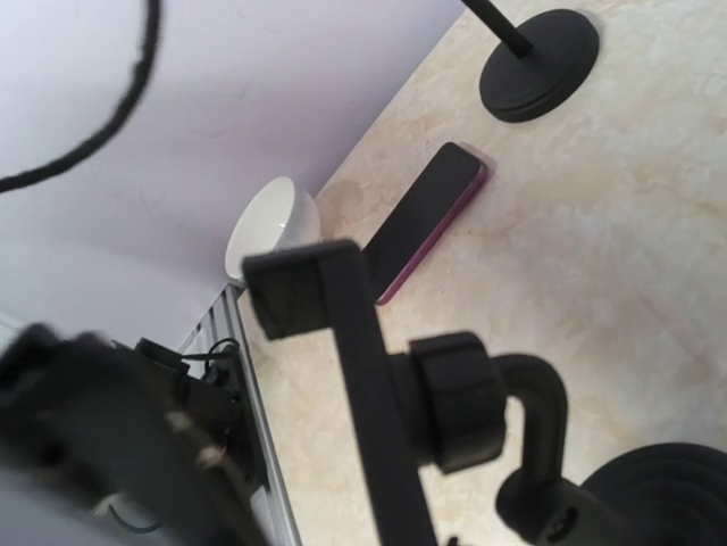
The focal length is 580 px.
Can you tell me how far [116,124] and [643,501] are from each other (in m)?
0.603

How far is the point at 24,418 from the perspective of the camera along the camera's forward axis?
11.5 cm

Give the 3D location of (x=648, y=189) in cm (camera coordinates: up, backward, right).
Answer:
(5.1, -33.0, 17.7)

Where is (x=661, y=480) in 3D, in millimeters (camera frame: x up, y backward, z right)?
(-95, -239, 139)

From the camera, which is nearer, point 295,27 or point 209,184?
point 295,27

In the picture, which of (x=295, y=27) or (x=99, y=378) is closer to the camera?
(x=99, y=378)

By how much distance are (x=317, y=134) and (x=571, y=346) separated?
45.0cm

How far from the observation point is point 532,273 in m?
0.373

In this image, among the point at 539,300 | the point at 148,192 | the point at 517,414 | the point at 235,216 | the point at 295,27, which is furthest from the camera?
the point at 235,216

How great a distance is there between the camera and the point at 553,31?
0.441 metres

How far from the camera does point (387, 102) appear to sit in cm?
69.1

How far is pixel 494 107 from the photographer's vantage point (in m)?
0.462

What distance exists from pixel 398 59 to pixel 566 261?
1.323ft

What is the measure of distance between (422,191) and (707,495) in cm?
33.5

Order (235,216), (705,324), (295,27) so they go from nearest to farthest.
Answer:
(705,324), (295,27), (235,216)

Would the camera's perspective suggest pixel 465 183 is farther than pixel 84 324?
No

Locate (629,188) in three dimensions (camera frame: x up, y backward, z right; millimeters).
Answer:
(53, -341, 170)

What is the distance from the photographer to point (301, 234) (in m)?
0.550

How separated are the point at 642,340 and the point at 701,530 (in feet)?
0.351

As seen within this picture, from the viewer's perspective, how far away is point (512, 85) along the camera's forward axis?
1.480 ft

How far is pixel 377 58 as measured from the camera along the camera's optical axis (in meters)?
0.657

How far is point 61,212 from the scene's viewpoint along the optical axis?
63.2 centimetres

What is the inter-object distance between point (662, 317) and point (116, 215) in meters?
0.589
